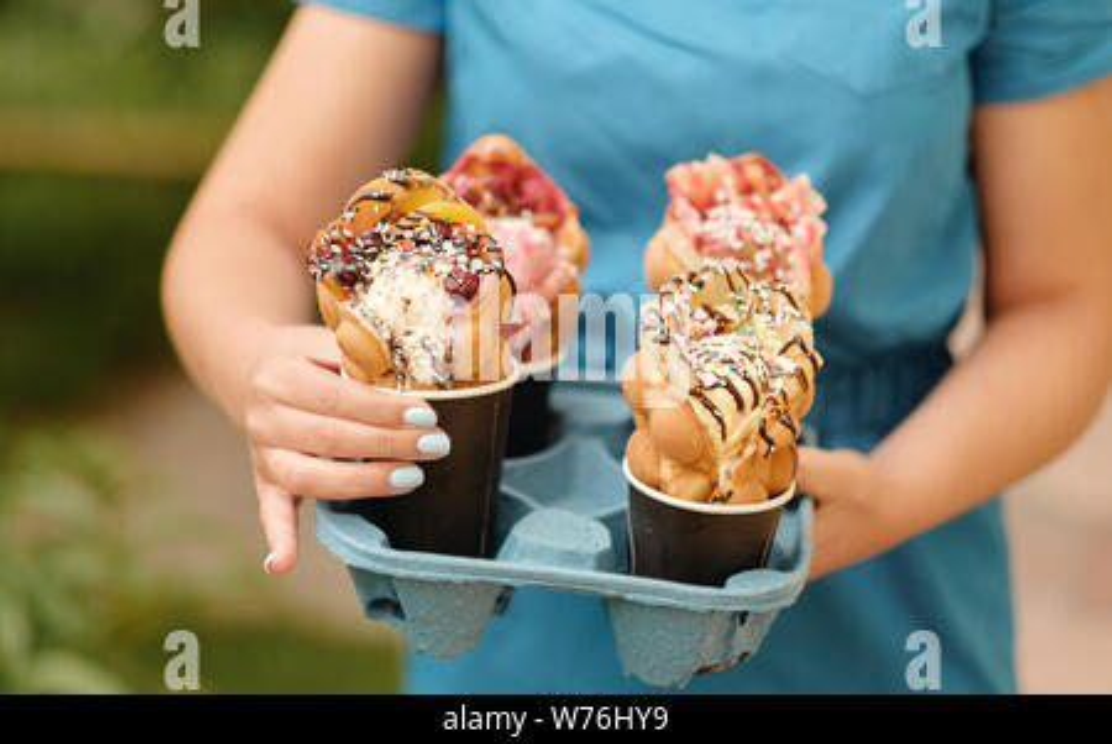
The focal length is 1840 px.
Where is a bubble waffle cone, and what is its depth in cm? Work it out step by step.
Pixel: (720, 386)
Opposite edges: (705, 500), (737, 263)
Apparent size = sqrt((737 - 705)^2 + (500 - 263)^2) = 239 px
Real size: about 10.1 cm
Depth = focal length * real size / apparent size = 1840 * 10.1 / 239 = 77.8 cm
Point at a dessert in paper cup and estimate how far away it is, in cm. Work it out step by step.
Pixel: (426, 342)
Opposite edges: (396, 169), (465, 554)
Apparent size = sqrt((465 - 396)^2 + (554 - 169)^2) = 391 px
Real size: about 16.8 cm
Depth = focal length * real size / apparent size = 1840 * 16.8 / 391 = 79.1 cm
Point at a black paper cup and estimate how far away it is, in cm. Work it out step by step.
Pixel: (450, 478)
Opposite edges: (416, 549), (515, 369)
Apparent size = sqrt((515 - 416)^2 + (549 - 369)^2) = 205 px
Real size: about 9.2 cm
Depth = focal length * real size / apparent size = 1840 * 9.2 / 205 = 82.6 cm
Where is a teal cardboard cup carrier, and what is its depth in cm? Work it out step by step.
Pixel: (574, 557)
Opposite edges: (317, 532), (801, 577)
Apparent size = sqrt((801 - 317)^2 + (577 - 532)^2) = 486 px
Real size: about 21.3 cm
Depth = focal length * real size / apparent size = 1840 * 21.3 / 486 = 80.6 cm
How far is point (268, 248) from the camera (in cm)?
93.6
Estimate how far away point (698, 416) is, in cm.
76.3
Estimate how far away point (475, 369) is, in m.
0.803
